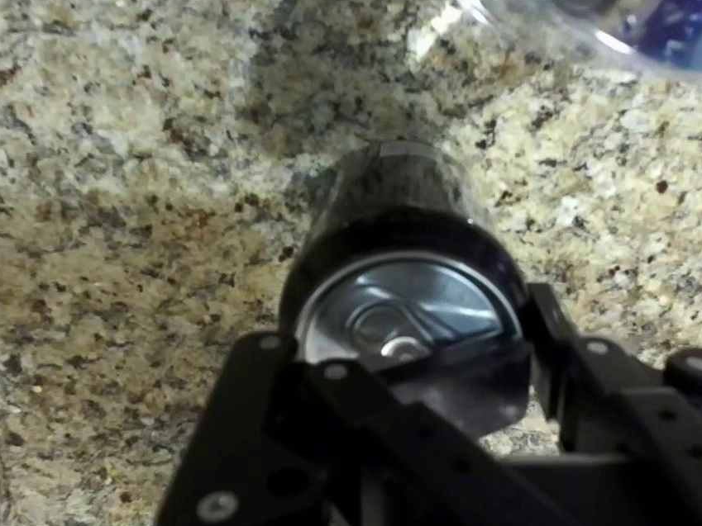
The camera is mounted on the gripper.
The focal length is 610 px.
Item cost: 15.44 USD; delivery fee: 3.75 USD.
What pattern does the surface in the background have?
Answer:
A speckled, granite-like pattern
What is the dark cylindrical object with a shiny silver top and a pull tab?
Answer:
It is a drink can.
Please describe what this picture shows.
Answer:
A black robotic gripper is positioned around a dark drink can on a speckled stone surface, with part of a clear, shiny object visible at the upper right.
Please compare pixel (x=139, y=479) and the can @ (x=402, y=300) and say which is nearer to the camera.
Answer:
can @ (x=402, y=300)
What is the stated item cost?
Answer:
The stated item cost is 15.44 USD.
